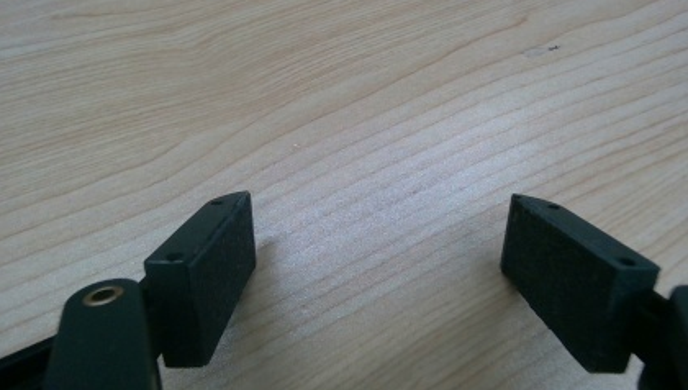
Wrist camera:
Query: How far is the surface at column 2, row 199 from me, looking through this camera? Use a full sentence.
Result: Seen from the camera, the surface at column 2, row 199 lies at a depth of 11.1 cm.
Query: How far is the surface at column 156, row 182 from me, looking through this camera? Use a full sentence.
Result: Seen from the camera, the surface at column 156, row 182 lies at a depth of 11.8 cm.
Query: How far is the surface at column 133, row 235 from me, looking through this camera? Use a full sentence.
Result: Seen from the camera, the surface at column 133, row 235 lies at a depth of 10.9 cm.
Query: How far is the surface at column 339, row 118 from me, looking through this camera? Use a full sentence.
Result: Seen from the camera, the surface at column 339, row 118 lies at a depth of 13.1 cm.
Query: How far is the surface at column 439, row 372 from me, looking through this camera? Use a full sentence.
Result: Seen from the camera, the surface at column 439, row 372 lies at a depth of 9.6 cm.
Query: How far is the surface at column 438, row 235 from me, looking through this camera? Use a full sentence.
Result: Seen from the camera, the surface at column 438, row 235 lies at a depth of 11.3 cm.
